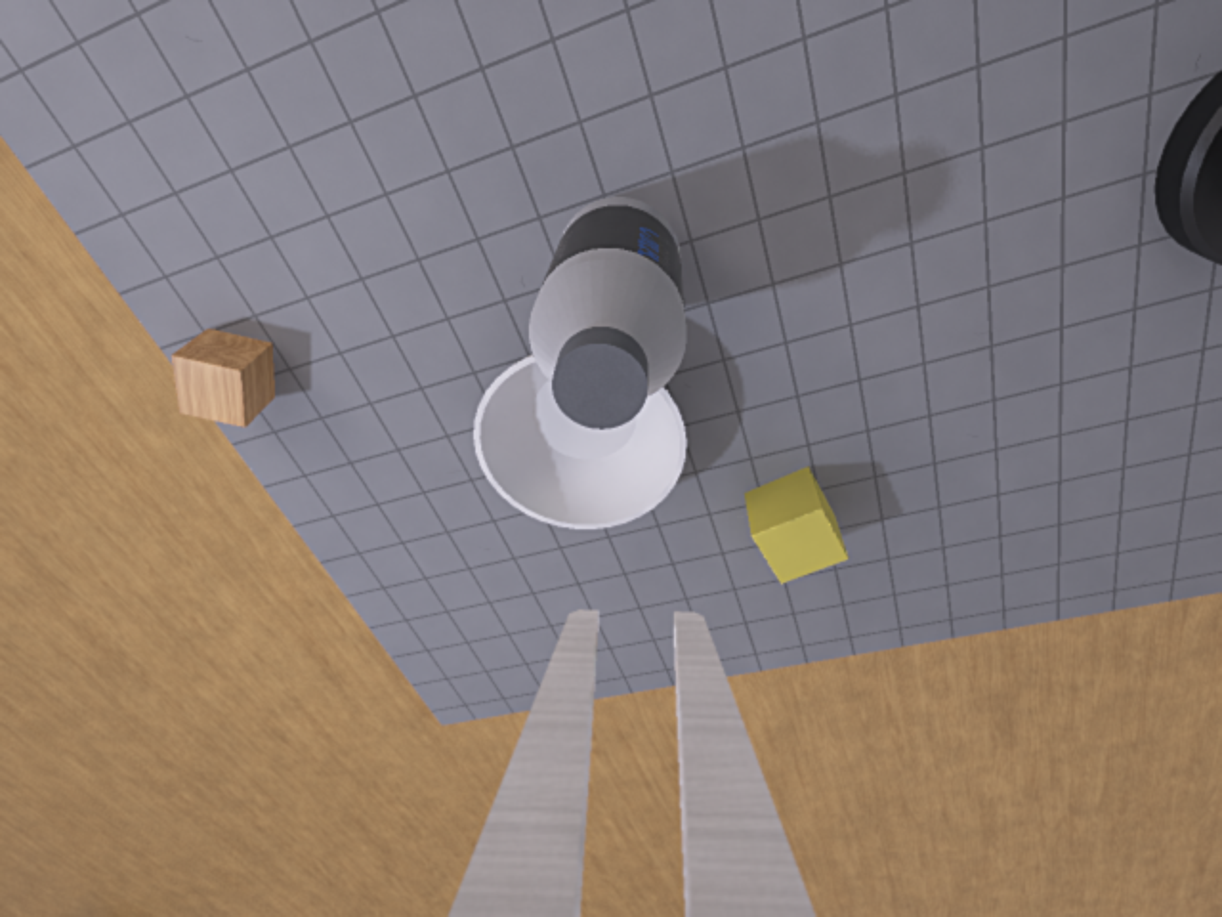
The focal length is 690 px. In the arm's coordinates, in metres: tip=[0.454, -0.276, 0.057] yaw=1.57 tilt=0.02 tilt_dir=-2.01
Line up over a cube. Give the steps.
Cube: at (795, 526)
Where the gripper would land: (644, 380)
Gap right in the picture ≈ 0.078 m
Gap up in the picture ≈ -0.118 m
Picture right, in the arm's axes = (cos(yaw), sin(yaw)) = (cos(1.57), sin(1.57)) = (0.001, 1.000)
Picture up, in the arm's axes = (-sin(yaw), cos(yaw)) = (-1.000, 0.001)
Move = gap right × picture right + gap up × picture up = 0.078 × (0.001, 1.000) + (-0.118) × (-1.000, 0.001) = (0.118, 0.078) m
Target = tip + move = (0.454, -0.276) + (0.118, 0.078) = (0.572, -0.198) m
Distance to move = √(0.118² + 0.078²) = 0.141 m
Already lined up (within 0.02 m)? 0.141 ≥ 0.02, so no
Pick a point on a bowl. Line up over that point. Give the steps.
Bowl: at (575, 457)
Where the gripper would land: (644, 380)
Gap right in the picture ≈ -0.037 m
Gap up in the picture ≈ -0.102 m
Picture right, in the arm's axes = (cos(yaw), sin(yaw)) = (cos(1.57), sin(1.57)) = (0.001, 1.000)
Picture up, in the arm's axes = (-sin(yaw), cos(yaw)) = (-1.000, 0.001)
Move = gap right × picture right + gap up × picture up = -0.037 × (0.001, 1.000) + (-0.102) × (-1.000, 0.001) = (0.102, -0.037) m
Target = tip + move = (0.454, -0.276) + (0.102, -0.037) = (0.556, -0.313) m
Distance to move = √(0.102² + (-0.037)²) = 0.109 m
Already lined up (within 0.02 m)? 0.109 ≥ 0.02, so no
